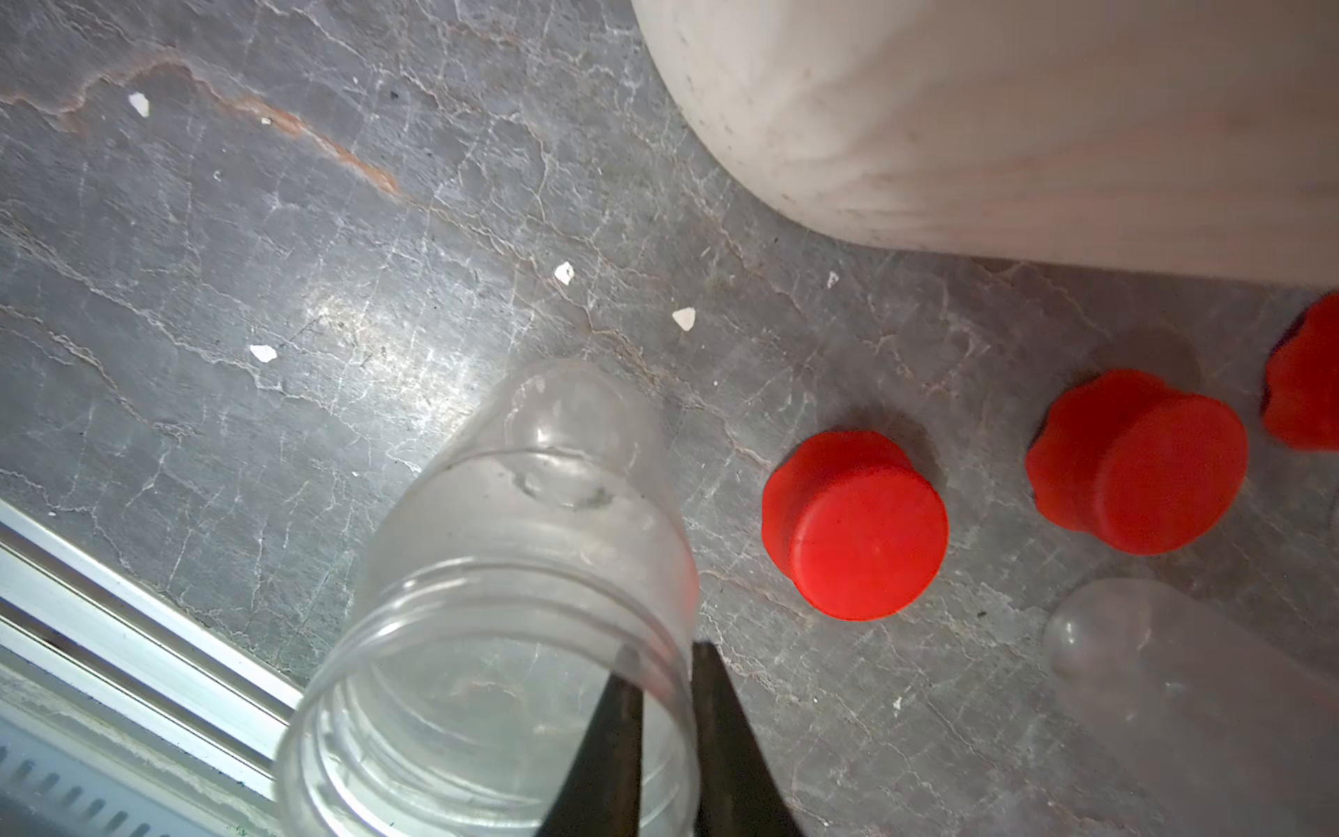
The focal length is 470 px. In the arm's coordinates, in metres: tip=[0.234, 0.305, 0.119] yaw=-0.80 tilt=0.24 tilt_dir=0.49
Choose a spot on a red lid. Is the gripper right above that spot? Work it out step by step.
Red lid: pixel (853, 513)
Spot straight below the gripper: (664, 677)
Gap right in the picture ≈ 0.078 m
Gap up in the picture ≈ -0.005 m, after correcting for the viewing angle (in raw pixels, the point is above the landing spot)
Picture right, in the arm's axes = (cos(yaw), sin(yaw)) = (cos(-0.80), sin(-0.80)) = (0.697, -0.717)
Picture up, in the arm's axes = (-sin(yaw), cos(yaw)) = (0.717, 0.697)
Move = gap right × picture right + gap up × picture up = 0.078 × (0.697, -0.717) + (-0.005) × (0.717, 0.697) = (0.051, -0.059) m
Goal = tip + move = (0.234, 0.305) + (0.051, -0.059) = (0.285, 0.246) m
Length of the move = √(0.051² + (-0.059)²) = 0.078 m
Lined up (within 0.02 m)? 0.078 ≥ 0.02, so no
